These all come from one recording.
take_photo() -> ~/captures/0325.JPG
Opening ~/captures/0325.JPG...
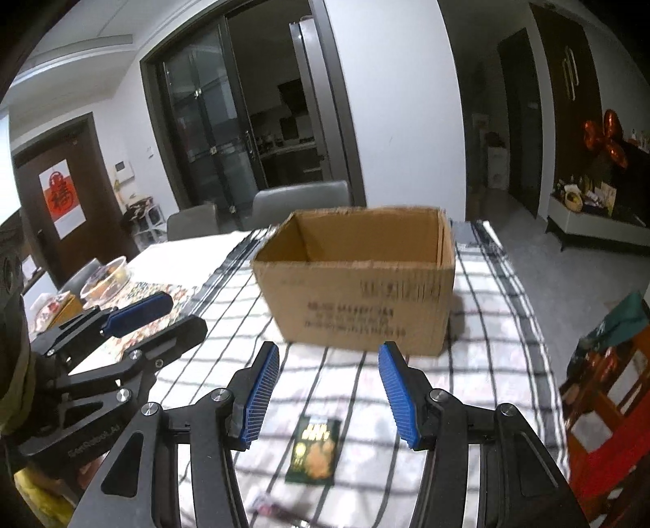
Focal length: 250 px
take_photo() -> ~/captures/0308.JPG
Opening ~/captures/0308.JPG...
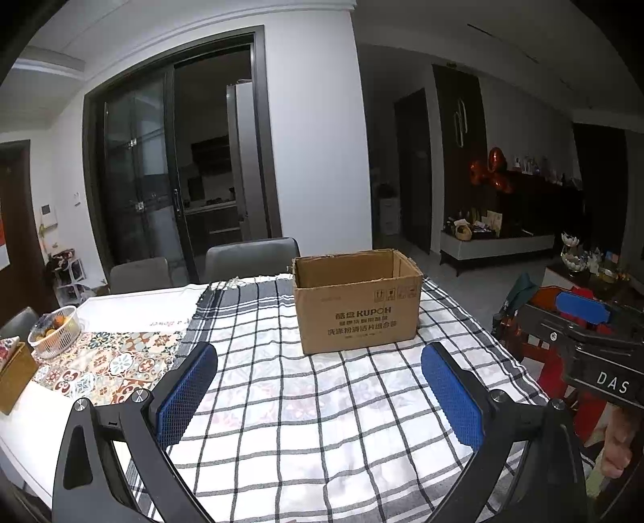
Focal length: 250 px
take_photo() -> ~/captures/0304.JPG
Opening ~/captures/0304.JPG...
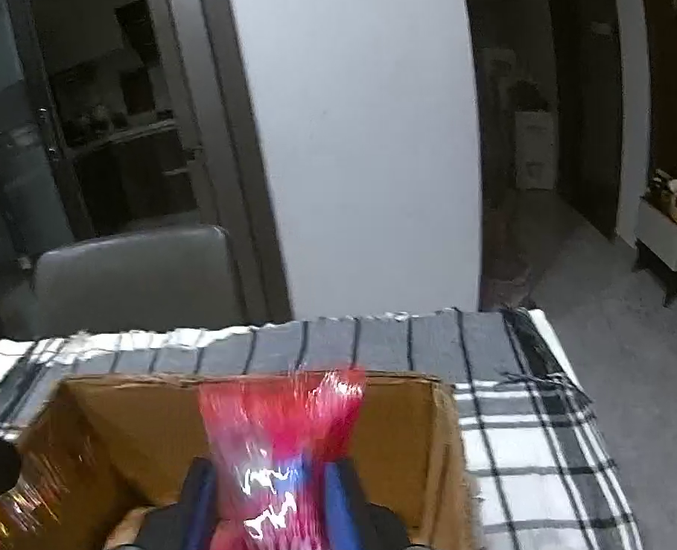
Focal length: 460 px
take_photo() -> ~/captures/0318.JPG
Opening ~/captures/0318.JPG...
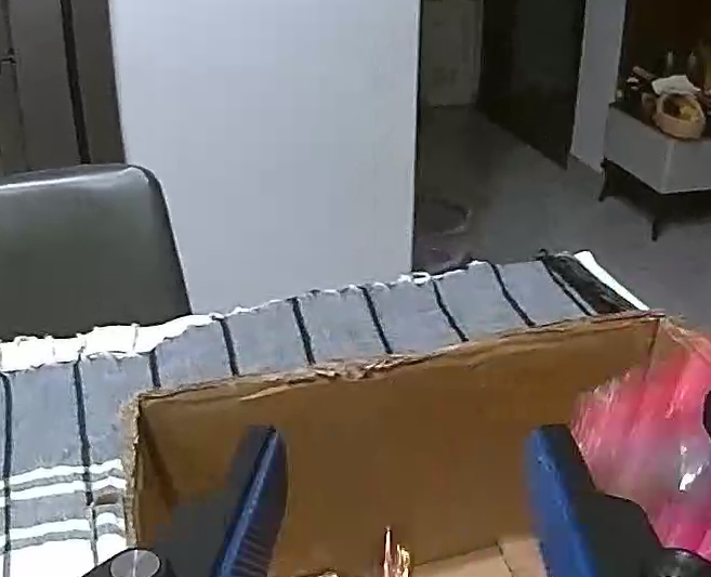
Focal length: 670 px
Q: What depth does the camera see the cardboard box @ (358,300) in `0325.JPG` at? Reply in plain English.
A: Maybe 0.272 metres.
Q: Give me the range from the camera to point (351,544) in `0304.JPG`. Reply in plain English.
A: I'd estimate 0.082 metres.
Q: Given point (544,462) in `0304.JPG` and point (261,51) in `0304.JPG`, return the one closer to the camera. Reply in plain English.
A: That would be point (544,462) in `0304.JPG`.
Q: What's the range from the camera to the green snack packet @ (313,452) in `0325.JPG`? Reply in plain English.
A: 0.223 metres from the camera.
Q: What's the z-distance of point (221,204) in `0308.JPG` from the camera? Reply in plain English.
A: It's 3.247 metres away.
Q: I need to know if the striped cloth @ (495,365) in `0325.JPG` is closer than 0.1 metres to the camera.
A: no
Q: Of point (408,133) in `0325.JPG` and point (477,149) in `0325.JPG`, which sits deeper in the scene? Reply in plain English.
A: My answer is point (477,149) in `0325.JPG`.
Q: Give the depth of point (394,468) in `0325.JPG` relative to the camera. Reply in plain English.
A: Around 0.200 metres.
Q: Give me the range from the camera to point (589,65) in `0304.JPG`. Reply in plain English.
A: It's roughly 2.310 metres from the lens.
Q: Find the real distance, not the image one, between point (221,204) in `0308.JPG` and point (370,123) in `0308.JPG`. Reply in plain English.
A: approx 2.571 metres
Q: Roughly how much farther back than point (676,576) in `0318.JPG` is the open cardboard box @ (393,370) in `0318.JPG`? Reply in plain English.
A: Something like 0.182 metres.
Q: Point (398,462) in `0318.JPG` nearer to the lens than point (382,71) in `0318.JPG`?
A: yes
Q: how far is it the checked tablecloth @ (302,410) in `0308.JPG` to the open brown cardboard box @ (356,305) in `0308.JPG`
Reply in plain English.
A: Around 0.201 metres, point to point.
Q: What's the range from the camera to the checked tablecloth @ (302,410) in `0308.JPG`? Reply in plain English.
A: 0.349 metres from the camera.
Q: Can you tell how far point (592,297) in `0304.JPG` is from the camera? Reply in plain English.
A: It's 1.870 metres away.
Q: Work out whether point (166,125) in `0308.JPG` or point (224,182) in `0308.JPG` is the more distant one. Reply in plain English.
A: That would be point (224,182) in `0308.JPG`.
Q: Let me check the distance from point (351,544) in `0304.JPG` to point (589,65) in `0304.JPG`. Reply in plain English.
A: Close to 3.052 metres.
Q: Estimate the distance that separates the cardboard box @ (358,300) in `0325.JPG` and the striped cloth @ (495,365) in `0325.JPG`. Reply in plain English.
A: About 0.209 metres, straight-line.
